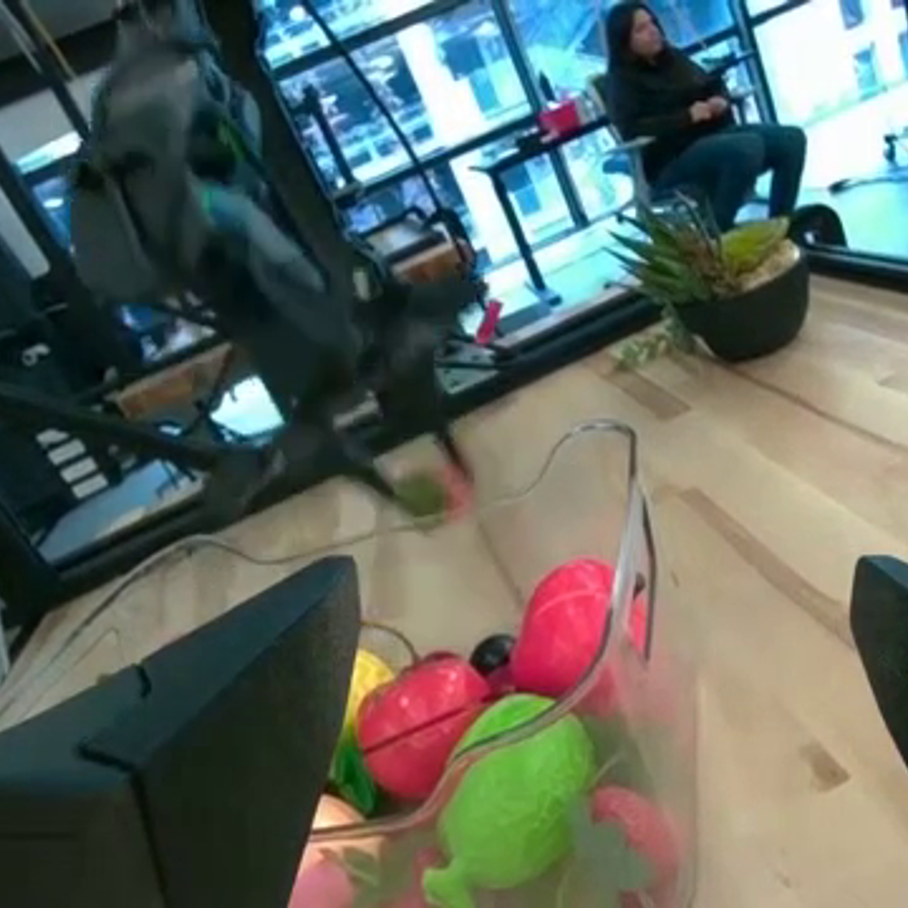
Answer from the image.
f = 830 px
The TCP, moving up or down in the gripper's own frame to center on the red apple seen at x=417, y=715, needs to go 5.5 in down.
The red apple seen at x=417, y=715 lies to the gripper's left.
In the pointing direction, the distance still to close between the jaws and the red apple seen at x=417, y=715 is 6.0 in.
